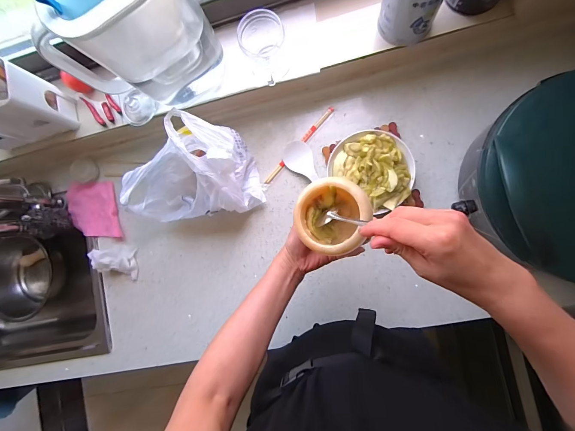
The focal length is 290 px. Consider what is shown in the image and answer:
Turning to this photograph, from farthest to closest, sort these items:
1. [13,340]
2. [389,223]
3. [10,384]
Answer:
[13,340], [10,384], [389,223]

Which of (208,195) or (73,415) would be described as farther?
(73,415)

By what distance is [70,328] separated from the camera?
3.425 feet

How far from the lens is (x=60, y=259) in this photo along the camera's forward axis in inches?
37.56

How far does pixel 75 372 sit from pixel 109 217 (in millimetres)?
409

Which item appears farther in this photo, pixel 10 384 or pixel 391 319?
pixel 10 384

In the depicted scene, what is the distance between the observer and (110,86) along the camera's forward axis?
0.521 m

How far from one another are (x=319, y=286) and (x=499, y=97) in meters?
0.547

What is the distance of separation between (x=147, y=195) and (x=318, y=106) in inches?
17.41

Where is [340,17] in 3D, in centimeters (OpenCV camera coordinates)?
(10.6, -39.8, 57.4)

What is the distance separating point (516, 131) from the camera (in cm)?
44.0

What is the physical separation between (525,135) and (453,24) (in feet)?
0.834

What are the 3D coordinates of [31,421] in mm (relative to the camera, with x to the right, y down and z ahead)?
(-1527, 1228, 1707)

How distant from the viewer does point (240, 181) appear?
2.019 ft

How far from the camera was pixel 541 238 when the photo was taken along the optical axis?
41.5cm

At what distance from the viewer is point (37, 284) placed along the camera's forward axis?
105.7 cm

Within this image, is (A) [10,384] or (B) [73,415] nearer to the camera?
(A) [10,384]

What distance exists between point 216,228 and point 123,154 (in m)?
0.375

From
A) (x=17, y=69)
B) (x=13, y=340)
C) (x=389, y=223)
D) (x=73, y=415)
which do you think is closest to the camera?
(x=389, y=223)

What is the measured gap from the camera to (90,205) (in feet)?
2.415

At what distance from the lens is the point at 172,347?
685 mm

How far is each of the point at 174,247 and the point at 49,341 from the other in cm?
84.5

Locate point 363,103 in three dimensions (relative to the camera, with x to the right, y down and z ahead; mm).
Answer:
(171, -254, 648)
